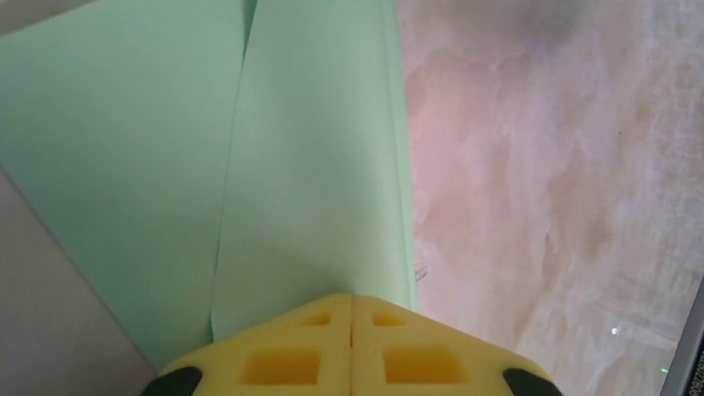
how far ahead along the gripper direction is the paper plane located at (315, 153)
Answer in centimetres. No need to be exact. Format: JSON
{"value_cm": 1}
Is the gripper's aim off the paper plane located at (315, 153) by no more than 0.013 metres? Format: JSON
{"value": false}
